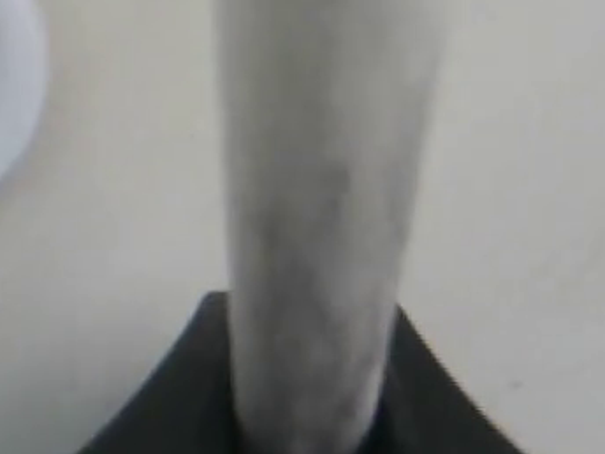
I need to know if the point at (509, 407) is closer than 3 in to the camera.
nope

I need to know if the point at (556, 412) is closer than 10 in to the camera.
yep

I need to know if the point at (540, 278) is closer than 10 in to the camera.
yep

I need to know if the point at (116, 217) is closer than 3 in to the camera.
nope

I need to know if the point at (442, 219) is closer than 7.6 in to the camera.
yep

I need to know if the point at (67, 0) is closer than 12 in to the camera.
yep

